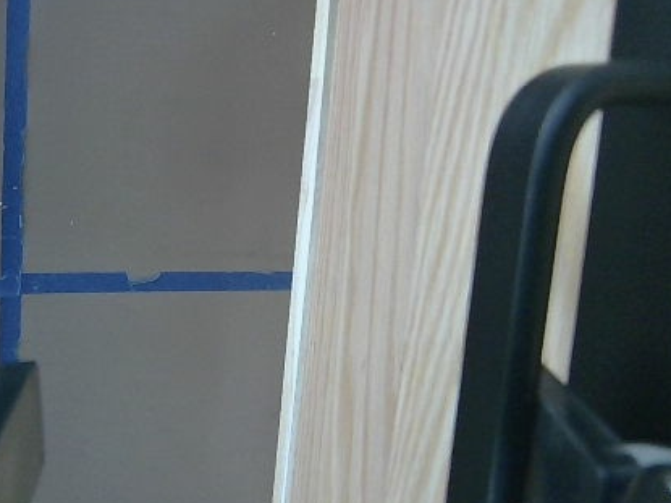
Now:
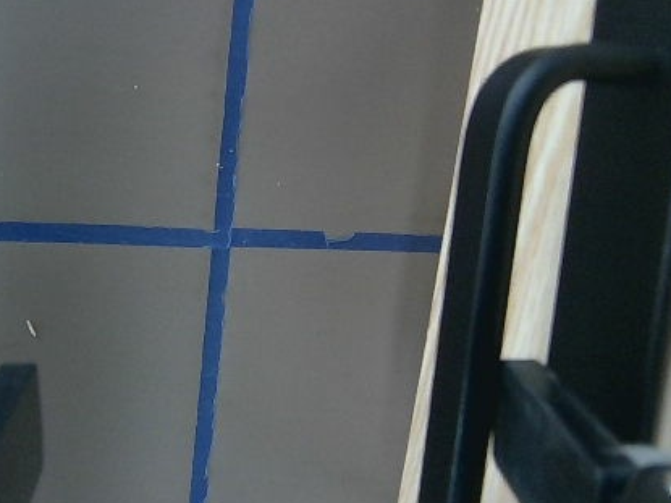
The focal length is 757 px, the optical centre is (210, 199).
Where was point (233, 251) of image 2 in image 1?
[24, 299]
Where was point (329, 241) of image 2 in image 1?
[132, 283]
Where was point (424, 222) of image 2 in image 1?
[236, 258]
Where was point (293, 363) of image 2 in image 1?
[102, 419]
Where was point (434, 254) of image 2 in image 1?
[254, 292]
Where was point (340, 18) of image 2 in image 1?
[127, 44]
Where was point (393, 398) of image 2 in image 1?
[218, 452]
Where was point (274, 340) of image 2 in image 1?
[78, 395]
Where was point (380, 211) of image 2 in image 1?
[187, 248]
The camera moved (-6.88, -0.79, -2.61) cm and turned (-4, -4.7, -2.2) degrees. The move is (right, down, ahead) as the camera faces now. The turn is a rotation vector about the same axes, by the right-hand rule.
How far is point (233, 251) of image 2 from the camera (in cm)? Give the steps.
In image 1: (24, 299)
Lens distortion: small
With the camera's turn undone = (24, 299) rotated by (4, 4.7, 2.2) degrees = (87, 239)
Disparity in x = 87 − 233 = -146 px
Pixels from centre = 87 − 210 = -123 px
Depth = (focal length × move right − pixels from centre × move ahead) / disparity = (757 × (-6.88) − (-123) × (-2.61)) / (-146) = (-5208.16 − 321.03) / (-146) = -5529.19 / (-146) = 37.9 cm
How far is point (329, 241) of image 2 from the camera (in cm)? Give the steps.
In image 1: (132, 283)
Lens distortion: small
With the camera's turn undone = (132, 283) rotated by (4, 4.7, 2.2) degrees = (192, 228)
Disparity in x = 192 − 329 = -137 px
Pixels from centre = 192 − 210 = -18 px
Depth = (focal length × move right − pixels from centre × move ahead) / disparity = (757 × (-6.88) − (-18) × (-2.61)) / (-137) = (-5208.16 − 46.98) / (-137) = -5255.14 / (-137) = 38.4 cm
